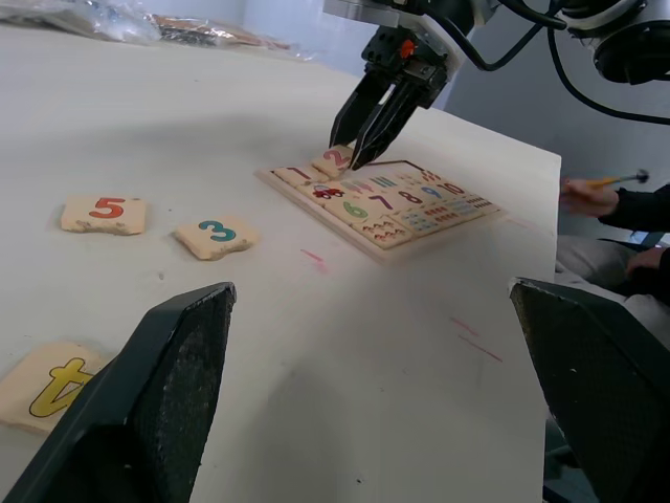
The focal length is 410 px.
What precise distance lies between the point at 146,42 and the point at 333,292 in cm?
54.2

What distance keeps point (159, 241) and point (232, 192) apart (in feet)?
0.25

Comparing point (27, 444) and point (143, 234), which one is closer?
point (27, 444)

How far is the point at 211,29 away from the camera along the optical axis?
0.70 metres

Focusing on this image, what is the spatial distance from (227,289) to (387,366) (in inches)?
3.62

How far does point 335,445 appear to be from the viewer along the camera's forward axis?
0.433ft

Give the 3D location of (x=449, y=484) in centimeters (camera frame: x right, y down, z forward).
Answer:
(3.7, 7.5, 13.2)

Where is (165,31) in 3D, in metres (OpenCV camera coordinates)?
(-0.267, -0.347, 0.648)

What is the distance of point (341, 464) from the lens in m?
0.13

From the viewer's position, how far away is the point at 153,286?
171 millimetres

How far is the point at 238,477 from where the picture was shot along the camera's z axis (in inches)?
4.52

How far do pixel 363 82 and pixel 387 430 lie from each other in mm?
268

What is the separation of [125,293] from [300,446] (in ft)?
0.30

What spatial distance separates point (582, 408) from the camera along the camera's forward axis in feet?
0.24

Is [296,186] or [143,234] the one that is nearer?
[143,234]

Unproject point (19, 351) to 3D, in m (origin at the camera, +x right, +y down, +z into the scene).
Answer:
(-0.100, 0.032, 0.130)

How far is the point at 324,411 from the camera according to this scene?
0.466 ft

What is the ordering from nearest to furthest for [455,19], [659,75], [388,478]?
1. [388,478]
2. [455,19]
3. [659,75]

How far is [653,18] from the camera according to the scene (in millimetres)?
305

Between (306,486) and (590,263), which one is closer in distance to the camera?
(306,486)

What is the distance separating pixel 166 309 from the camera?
0.242 ft

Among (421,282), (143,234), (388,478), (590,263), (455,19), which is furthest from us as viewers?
(590,263)

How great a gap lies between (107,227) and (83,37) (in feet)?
1.53
